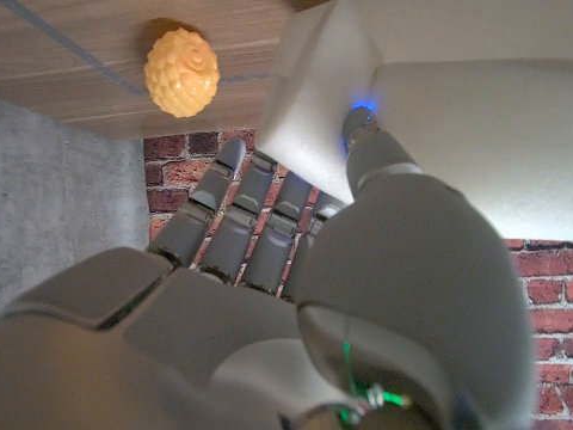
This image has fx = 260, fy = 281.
Where along the depth axis is the yellow fruit at pixel (183, 72), counting from the camera in m? Answer: 0.303 metres
Where along the depth axis is pixel (531, 295), counting from the camera in m? Answer: 0.699 metres
Where along the depth axis is pixel (133, 121), counting from the camera in m? Answer: 0.594 metres
Where along the depth axis is pixel (142, 103), counting from the camera in m? Answer: 0.509 metres
